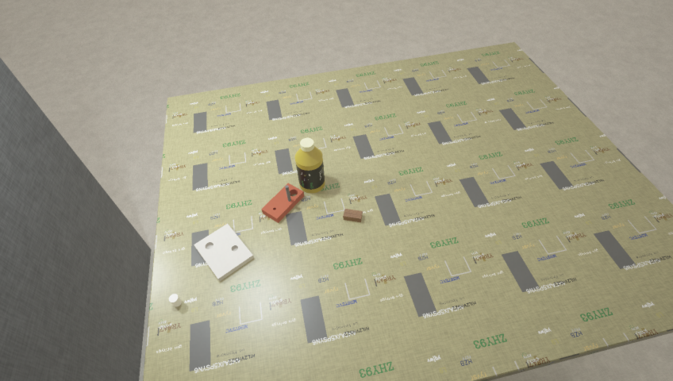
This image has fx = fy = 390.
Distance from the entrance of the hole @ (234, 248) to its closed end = 0.9 centimeters
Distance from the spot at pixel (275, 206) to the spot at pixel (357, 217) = 19.0 centimeters
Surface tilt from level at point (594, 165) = 0°
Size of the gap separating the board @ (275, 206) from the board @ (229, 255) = 7.8 centimeters
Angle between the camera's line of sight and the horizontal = 51°
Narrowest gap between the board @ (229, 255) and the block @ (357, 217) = 21.3 centimeters
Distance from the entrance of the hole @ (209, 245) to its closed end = 0.8 centimeters
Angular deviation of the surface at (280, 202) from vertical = 90°
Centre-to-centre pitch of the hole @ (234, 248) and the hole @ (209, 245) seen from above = 5.7 centimeters
